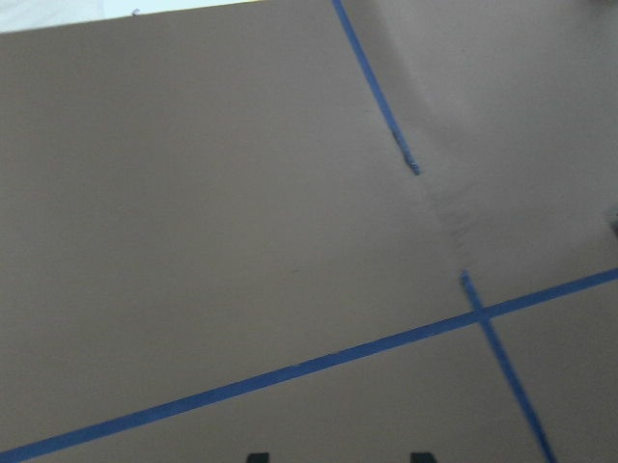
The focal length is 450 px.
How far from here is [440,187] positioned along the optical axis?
1.439 ft

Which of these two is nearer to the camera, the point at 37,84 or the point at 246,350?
the point at 246,350

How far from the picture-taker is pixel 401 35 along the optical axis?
1.689 feet

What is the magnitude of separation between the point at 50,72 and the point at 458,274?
441 millimetres

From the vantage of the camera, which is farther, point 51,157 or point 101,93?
point 101,93

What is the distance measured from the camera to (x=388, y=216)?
16.54 inches

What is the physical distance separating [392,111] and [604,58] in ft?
0.939

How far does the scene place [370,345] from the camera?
37.1cm

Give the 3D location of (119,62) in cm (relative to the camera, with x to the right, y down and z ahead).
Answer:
(-19.5, -17.6, 46.0)

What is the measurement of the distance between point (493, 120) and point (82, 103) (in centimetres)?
42.0

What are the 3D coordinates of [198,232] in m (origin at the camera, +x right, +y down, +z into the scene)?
(-0.098, -0.001, 0.397)

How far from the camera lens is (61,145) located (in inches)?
16.41

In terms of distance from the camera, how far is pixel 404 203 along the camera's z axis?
0.428 metres

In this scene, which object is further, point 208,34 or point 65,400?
point 208,34

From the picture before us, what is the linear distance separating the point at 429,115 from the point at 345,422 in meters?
0.315

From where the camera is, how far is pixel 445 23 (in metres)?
0.530

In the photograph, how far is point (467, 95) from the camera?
489mm

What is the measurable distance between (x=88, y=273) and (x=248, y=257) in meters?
0.133

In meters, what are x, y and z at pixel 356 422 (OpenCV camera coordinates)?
(0.037, 0.146, 0.347)

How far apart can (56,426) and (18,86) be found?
32.2 centimetres

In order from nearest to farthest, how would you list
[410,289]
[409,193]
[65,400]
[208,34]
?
[65,400], [410,289], [409,193], [208,34]

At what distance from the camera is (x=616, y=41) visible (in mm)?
547

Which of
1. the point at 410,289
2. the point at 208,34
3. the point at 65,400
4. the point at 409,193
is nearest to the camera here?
the point at 65,400
